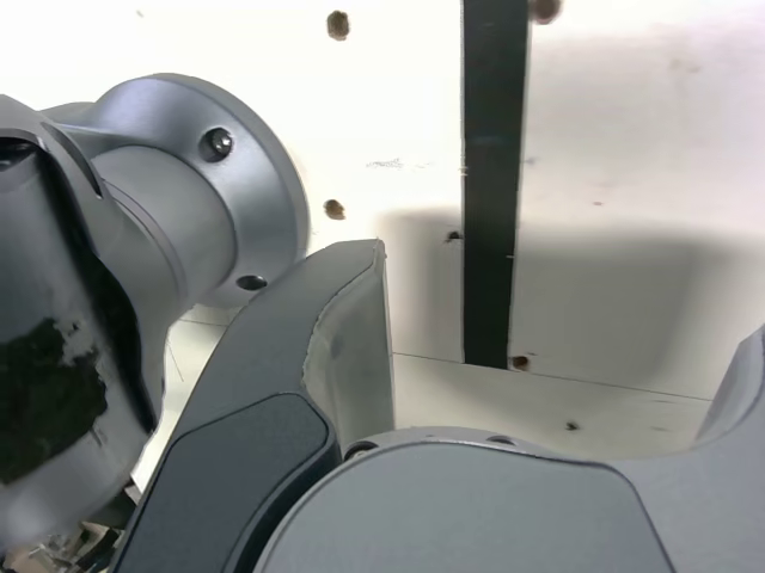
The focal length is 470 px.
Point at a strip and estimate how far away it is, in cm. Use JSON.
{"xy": [494, 178], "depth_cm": 16.4}
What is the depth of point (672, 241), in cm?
15.7
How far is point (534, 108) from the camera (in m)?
0.15
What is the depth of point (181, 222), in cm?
16.0
